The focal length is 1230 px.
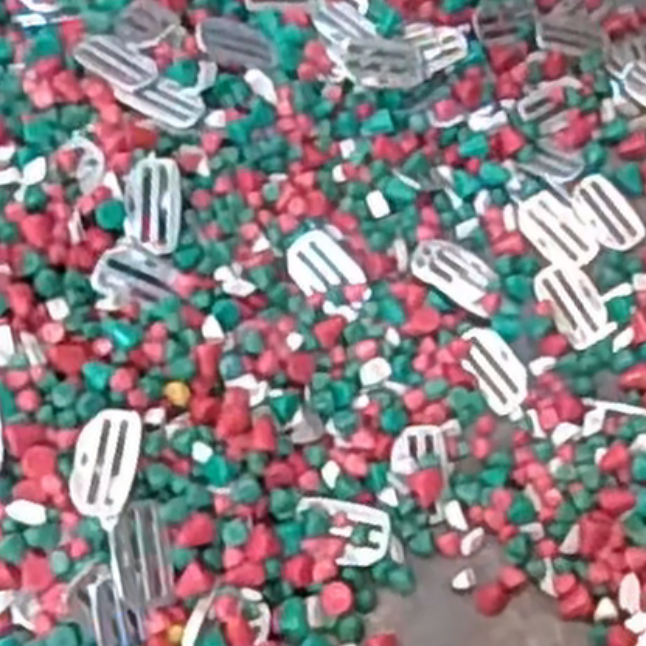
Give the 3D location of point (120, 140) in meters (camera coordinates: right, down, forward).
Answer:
(-0.100, -0.091, 0.621)

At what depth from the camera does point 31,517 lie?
0.562 metres

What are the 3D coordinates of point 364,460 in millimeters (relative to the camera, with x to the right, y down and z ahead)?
(20, 66, 598)

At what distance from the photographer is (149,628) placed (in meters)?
0.554

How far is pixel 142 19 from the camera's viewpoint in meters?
0.658

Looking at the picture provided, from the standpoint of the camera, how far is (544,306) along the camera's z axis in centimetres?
63.2

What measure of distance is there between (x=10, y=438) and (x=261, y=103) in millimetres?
216

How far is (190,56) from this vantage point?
0.647 m

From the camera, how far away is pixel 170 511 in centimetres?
55.9

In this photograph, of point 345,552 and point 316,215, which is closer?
point 345,552

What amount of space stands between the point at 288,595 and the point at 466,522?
91 mm

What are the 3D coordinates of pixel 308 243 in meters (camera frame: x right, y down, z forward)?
(-0.007, -0.042, 0.638)

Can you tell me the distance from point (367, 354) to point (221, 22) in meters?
0.195

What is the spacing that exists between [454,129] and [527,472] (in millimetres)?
194

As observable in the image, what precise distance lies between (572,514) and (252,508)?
0.497ft

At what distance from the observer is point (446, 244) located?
0.646 meters

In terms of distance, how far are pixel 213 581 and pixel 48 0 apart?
0.342 metres

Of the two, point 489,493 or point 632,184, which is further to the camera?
point 632,184

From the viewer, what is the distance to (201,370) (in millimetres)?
594

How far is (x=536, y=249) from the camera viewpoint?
64.4 centimetres

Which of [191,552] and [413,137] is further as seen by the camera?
[413,137]
